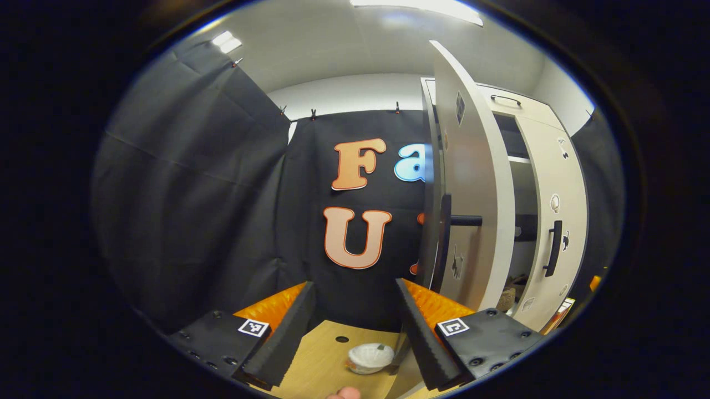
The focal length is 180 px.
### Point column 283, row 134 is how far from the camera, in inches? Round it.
Around 36 inches

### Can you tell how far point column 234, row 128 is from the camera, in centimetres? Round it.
Around 55 centimetres

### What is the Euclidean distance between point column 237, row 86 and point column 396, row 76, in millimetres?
Around 1181 millimetres

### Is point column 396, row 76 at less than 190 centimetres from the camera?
Yes

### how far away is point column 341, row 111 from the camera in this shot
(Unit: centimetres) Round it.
Around 106 centimetres

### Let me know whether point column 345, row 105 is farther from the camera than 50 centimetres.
Yes

